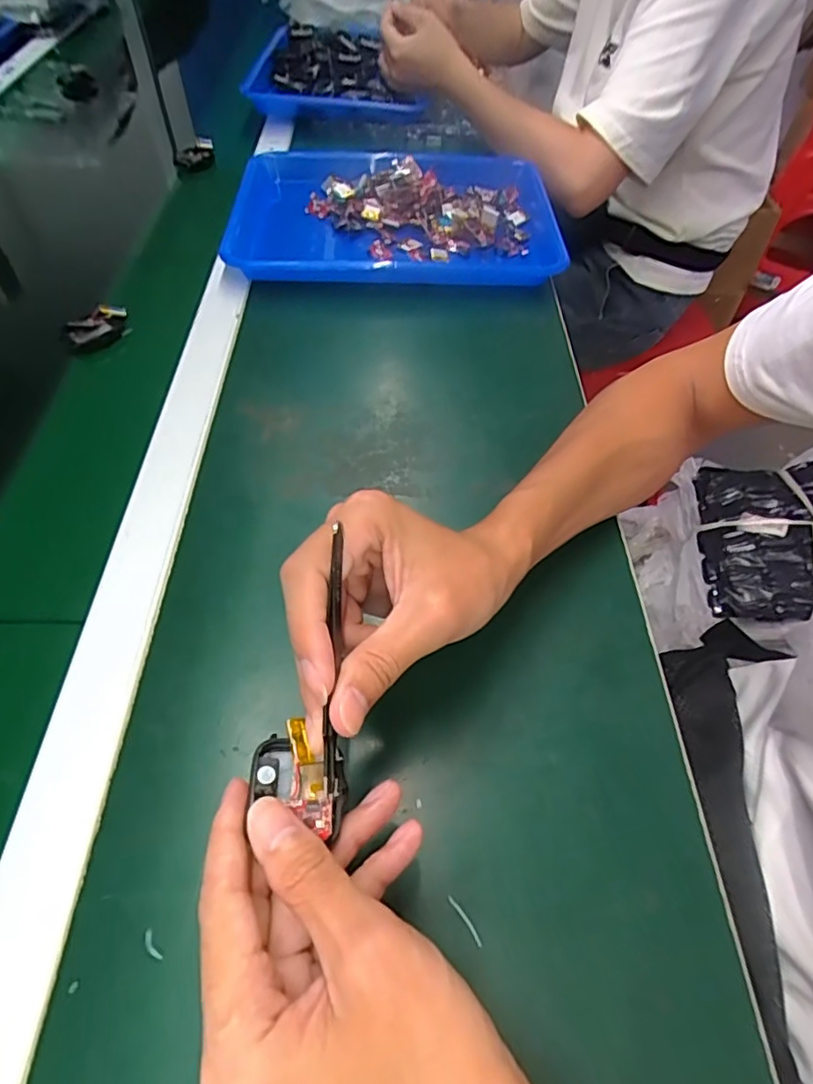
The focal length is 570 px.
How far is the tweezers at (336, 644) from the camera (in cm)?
22.8
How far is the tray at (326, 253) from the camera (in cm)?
62.1
